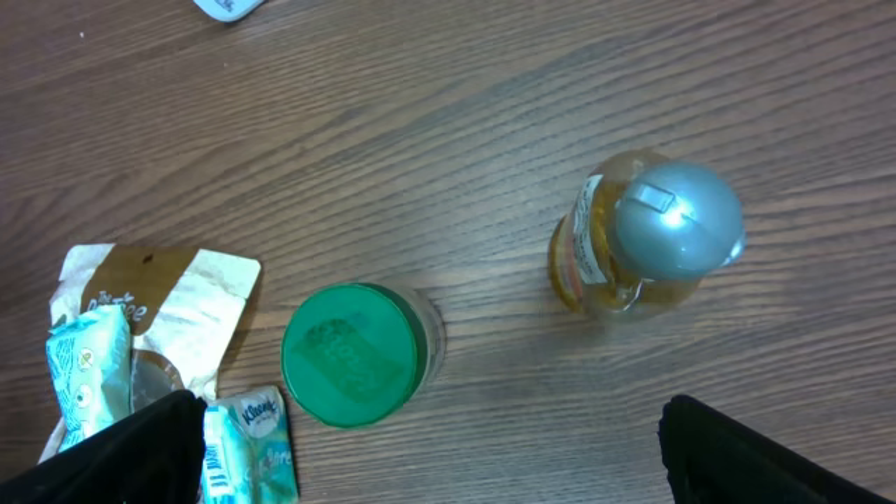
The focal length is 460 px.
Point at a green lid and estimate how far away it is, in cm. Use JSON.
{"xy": [353, 350], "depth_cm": 20.3}
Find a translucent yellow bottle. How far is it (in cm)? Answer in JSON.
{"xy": [648, 231], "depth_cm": 11.5}
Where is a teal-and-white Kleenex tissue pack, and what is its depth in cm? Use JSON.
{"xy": [247, 464], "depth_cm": 24.7}
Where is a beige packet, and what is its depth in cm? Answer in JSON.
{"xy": [182, 287], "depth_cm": 28.2}
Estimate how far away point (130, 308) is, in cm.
27.4
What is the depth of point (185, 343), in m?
0.28
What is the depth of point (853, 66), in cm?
26.1
